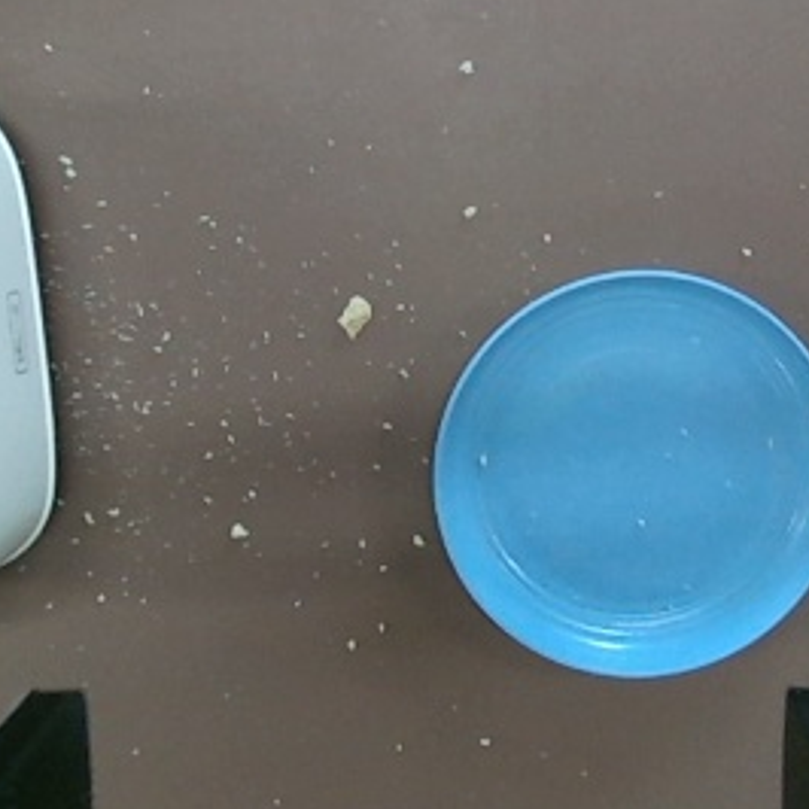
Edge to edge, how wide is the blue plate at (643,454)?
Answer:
Probably around 7.8 inches.
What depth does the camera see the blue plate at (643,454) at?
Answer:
About 22.7 inches from the camera.
